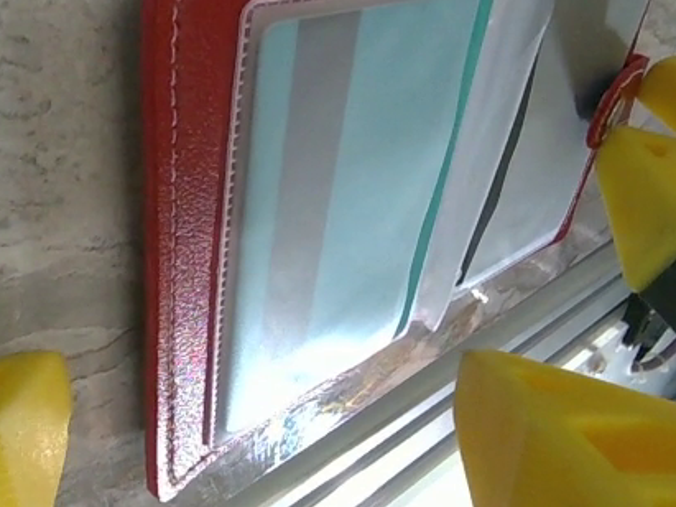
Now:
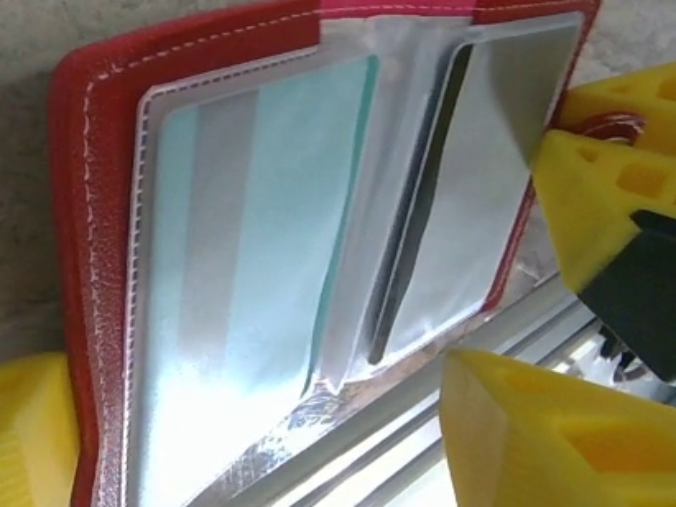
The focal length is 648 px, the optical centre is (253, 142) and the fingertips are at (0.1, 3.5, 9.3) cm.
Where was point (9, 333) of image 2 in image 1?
[63, 281]
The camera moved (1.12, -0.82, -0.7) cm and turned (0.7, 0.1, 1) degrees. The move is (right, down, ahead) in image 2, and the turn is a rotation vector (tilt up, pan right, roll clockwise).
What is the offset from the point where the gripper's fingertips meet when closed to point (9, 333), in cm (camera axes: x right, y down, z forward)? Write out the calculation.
Match in image 1: (63, 281)
Lens distortion: small
With the camera's turn undone = (63, 281) rotated by (-0.7, -0.1, -1) degrees = (64, 293)
Shift in x = 64 − 9 = 55 px
Pixels from centre = 64 − 253 = -189 px
Depth = (focal length × move right − pixels from centre × move ahead) ÷ shift = (648 × 1.12 − (-189) × (-0.7)) ÷ 55 = (725.76 − 132.3) ÷ 55 = 593.46 ÷ 55 = 10.8 cm
Right of the camera = (x − centre x) × depth ÷ focal length = (9 − 253) × 10.8 ÷ 648 = -4.1 cm
Down from the camera = (y − centre y) × depth ÷ focal length = (333 − 142) × 10.8 ÷ 648 = 3.2 cm
Offset = (right, down, depth) − fingertips = (-4.1, 3.2, 10.8) − (0.1, 3.5, 9.3) = (-4.2, -0.3, 1.5) cm
Between the fingers? maybe
